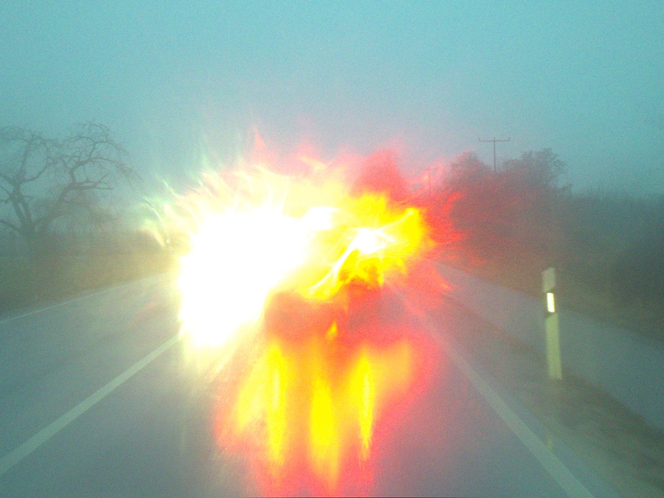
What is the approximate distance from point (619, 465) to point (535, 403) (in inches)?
116

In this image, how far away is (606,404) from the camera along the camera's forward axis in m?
12.7

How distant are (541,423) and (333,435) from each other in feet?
29.3

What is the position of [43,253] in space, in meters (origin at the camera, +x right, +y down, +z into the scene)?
(-9.37, 0.13, 46.31)

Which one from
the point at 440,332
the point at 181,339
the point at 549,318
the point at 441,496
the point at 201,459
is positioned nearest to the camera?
the point at 441,496

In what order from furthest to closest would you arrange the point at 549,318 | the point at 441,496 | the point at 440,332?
the point at 440,332
the point at 549,318
the point at 441,496

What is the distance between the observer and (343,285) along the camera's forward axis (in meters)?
20.2

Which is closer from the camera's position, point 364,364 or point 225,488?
point 225,488

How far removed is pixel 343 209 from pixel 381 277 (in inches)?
43.6

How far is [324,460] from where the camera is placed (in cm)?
2017

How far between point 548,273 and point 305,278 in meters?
7.00

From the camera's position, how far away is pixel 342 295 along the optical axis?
2038cm

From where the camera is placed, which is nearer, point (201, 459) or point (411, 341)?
point (201, 459)

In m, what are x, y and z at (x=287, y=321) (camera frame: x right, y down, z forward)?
(-0.64, 1.02, 20.33)

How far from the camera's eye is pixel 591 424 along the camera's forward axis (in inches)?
438

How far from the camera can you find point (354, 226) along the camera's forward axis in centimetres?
2026

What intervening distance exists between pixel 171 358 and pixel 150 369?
1591 millimetres

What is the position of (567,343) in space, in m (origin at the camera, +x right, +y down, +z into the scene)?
(2.29, 0.91, 13.79)

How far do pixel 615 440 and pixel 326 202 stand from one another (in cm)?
1059

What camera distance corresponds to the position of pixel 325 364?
20.3 metres

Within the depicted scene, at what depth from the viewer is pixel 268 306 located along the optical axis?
20.3 meters

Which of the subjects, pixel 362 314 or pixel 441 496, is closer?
pixel 441 496

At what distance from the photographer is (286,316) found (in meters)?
20.3
